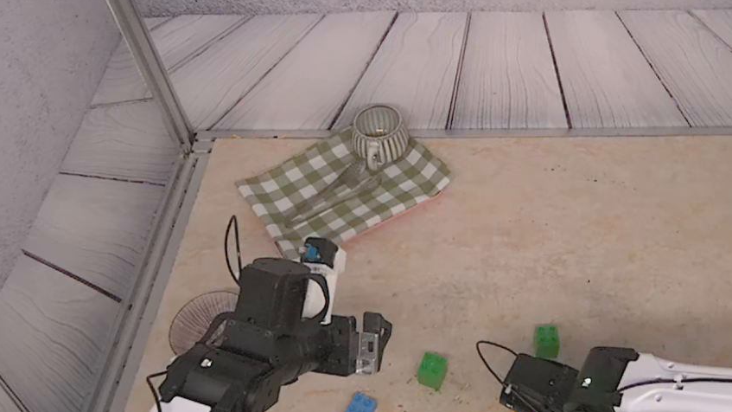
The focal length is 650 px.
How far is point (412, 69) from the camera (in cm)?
116.4
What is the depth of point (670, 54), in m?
1.154
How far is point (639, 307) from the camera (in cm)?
99.6
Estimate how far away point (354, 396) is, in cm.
90.0
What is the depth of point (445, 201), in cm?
113.4
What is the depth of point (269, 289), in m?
0.598
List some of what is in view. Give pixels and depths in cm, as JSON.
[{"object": "green lego brick loose", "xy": [431, 368], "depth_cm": 90.0}, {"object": "striped ceramic cup", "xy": [380, 138], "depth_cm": 113.1}]
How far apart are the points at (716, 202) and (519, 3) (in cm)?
48.2
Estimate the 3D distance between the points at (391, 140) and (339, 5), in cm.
24.0
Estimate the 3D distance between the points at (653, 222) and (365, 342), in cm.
58.9
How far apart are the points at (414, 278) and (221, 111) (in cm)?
51.8
